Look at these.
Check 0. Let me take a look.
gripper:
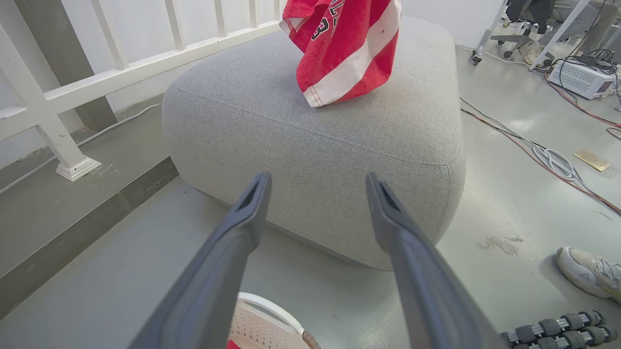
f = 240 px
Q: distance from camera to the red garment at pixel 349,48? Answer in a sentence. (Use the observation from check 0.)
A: The distance between the camera and the red garment at pixel 349,48 comes out to 305 mm.
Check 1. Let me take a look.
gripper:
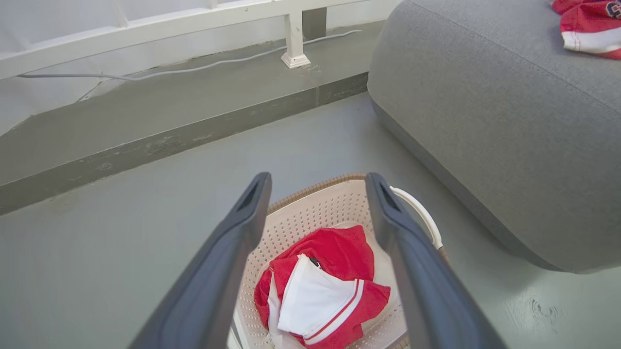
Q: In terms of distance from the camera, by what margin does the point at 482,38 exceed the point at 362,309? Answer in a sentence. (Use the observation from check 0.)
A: The depth of the point at 482,38 exceeds that of the point at 362,309 by 1577 mm.
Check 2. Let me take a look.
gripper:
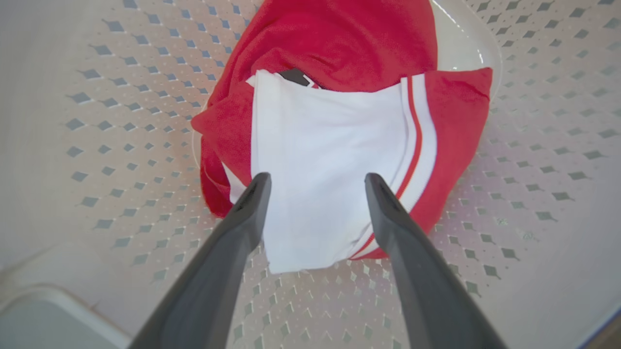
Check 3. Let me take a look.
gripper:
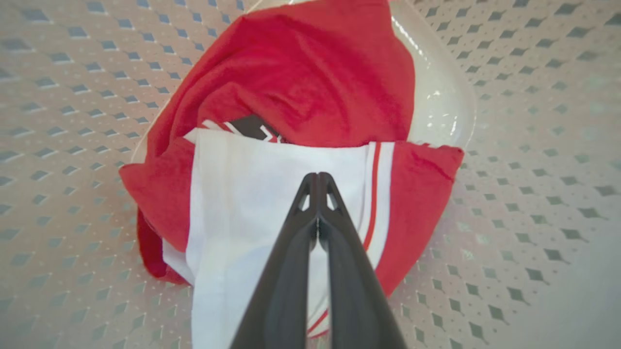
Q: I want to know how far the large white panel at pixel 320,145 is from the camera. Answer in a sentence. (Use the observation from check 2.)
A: Measured from the camera, the large white panel at pixel 320,145 is 146 mm away.
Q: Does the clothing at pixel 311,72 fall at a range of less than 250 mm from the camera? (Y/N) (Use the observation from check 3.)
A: Y
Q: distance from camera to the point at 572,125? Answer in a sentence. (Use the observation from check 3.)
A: From where the picture was taken, the point at 572,125 is about 99 mm away.
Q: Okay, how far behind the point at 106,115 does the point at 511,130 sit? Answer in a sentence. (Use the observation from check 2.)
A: The camera's distance to the point at 511,130 is greater than its distance to the point at 106,115 by 22 mm.
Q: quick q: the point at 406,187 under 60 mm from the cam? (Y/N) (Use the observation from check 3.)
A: N
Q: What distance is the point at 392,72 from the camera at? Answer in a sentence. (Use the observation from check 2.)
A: The camera sees the point at 392,72 at a depth of 157 mm.
